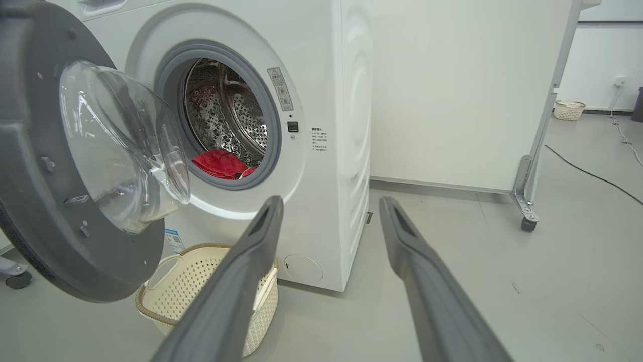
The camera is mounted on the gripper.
Looking through the camera, the white partition panel located at (452,90) is about 84.7 cm away.
The z-distance from the camera to the castered metal leg located at (524,200) is 91.9 cm.
The estimated depth of the surface at (326,166) from the camera is 48.0 cm.
Looking at the surface at (570,127) and the surface at (211,127), the one further back is the surface at (570,127).
In this image, the depth of the surface at (594,224) is roughly 85.9 cm.
